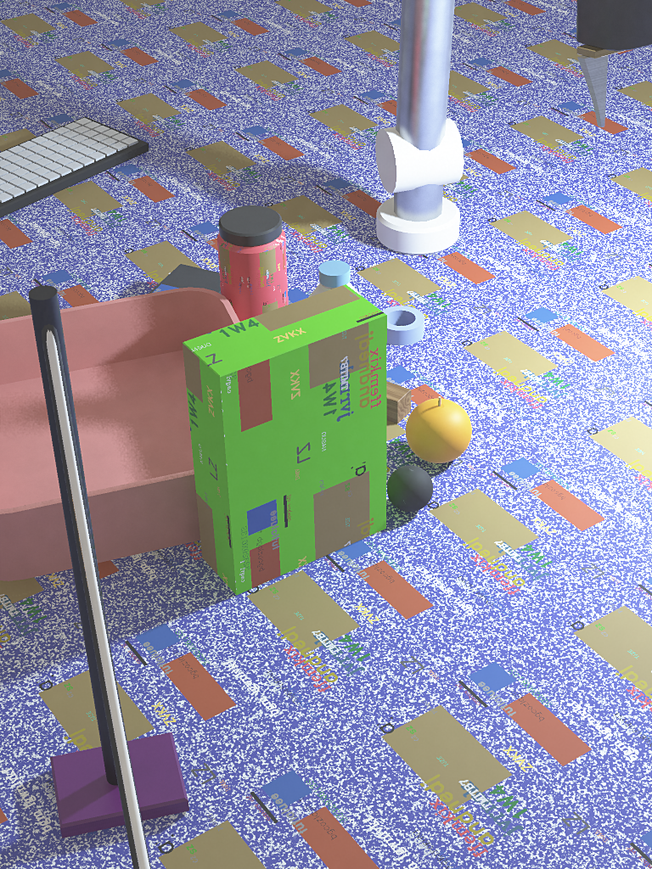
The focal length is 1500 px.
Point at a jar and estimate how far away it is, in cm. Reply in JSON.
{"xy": [252, 260], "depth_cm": 151.9}
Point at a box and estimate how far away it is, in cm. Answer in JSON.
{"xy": [289, 434], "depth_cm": 123.5}
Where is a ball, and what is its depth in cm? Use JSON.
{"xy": [409, 488], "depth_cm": 135.6}
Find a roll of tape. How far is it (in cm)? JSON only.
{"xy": [407, 331], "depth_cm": 160.0}
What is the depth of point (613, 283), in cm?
170.6
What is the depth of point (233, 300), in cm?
155.5
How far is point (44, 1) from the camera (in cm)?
246.9
